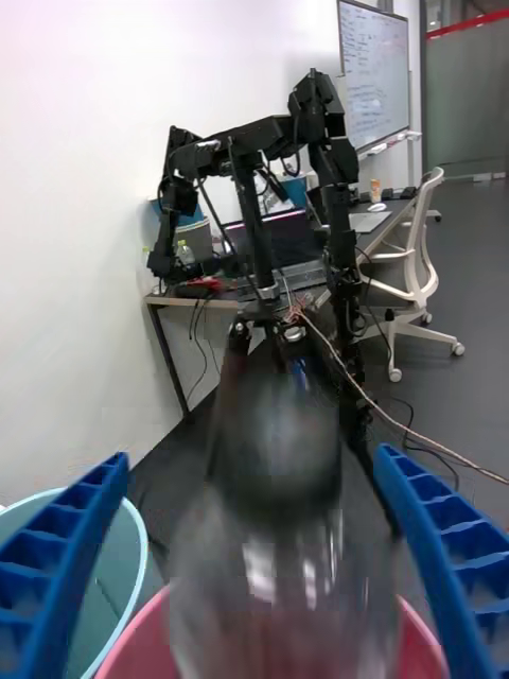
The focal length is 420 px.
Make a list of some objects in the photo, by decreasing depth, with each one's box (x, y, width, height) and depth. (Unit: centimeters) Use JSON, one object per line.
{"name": "whiteboard", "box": [338, 1, 71, 149], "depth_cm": 306.6}
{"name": "white computer mouse", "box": [368, 203, 19, 9], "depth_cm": 229.6}
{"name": "white office chair", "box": [358, 168, 106, 214], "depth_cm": 200.1}
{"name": "black laptop", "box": [225, 209, 101, 92], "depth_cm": 171.6}
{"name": "light teal bucket", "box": [0, 489, 162, 190], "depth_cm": 34.5}
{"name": "pink bucket", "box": [95, 587, 354, 92], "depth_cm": 21.3}

